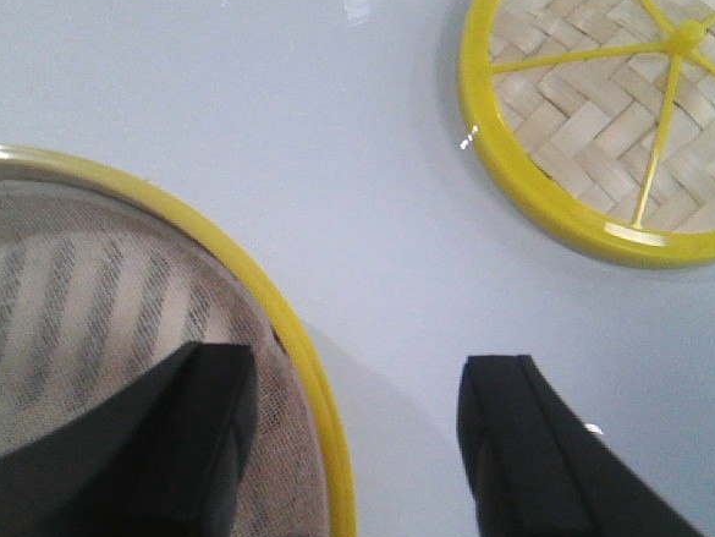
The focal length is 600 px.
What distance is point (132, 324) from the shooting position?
19.6 centimetres

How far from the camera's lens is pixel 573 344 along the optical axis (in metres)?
0.308

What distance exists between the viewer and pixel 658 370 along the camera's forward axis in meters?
0.308

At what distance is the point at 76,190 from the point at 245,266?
5.8 cm

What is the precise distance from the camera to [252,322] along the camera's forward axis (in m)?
0.203

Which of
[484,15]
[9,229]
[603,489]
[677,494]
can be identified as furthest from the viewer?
[484,15]

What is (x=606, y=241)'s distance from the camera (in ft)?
0.999

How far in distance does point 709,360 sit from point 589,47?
175 millimetres

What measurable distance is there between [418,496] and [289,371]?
11.7cm

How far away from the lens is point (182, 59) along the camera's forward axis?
13.05 inches

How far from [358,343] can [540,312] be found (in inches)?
3.79

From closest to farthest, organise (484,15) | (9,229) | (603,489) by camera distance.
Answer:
1. (603,489)
2. (9,229)
3. (484,15)

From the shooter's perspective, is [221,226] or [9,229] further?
[221,226]

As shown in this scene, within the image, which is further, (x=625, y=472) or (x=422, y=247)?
(x=422, y=247)

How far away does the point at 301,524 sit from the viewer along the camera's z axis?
0.205m

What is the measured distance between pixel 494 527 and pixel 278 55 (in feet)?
0.996

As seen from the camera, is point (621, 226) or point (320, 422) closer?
point (320, 422)

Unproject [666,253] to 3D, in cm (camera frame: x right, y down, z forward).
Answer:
(15.7, -0.8, 30.4)

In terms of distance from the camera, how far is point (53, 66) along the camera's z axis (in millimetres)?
324

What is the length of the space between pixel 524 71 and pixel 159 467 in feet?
0.961

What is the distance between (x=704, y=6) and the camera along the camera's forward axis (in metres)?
0.325

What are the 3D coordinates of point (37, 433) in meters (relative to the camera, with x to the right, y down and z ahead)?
(-0.099, 0.051, 0.191)

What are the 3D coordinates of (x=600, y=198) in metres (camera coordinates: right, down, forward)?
(0.125, -0.036, 0.306)
